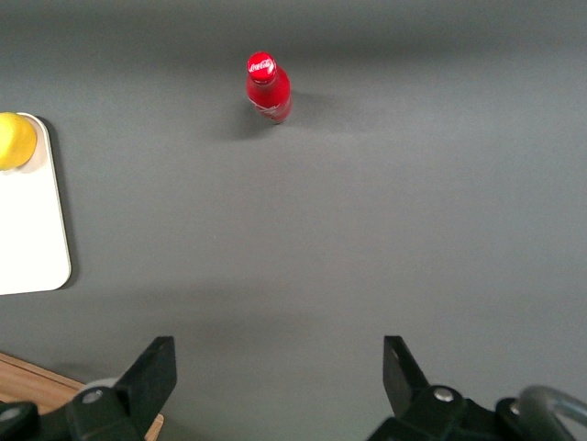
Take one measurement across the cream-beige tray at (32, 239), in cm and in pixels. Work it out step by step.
True size ~ 26.2 cm
Edges: (35, 117), (35, 291)
Size in pixels = 291 - 117 = 174 px
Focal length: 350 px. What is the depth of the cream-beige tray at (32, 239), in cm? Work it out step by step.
Distance = focal length * true size / size in pixels = 350 * 26.2 / 174 = 52.7 cm
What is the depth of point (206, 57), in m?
0.51
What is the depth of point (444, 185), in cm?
52.9
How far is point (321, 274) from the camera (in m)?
0.54
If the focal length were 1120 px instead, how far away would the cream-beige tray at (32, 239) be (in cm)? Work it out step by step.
Distance = focal length * true size / size in pixels = 1120 * 26.2 / 174 = 168.6 cm
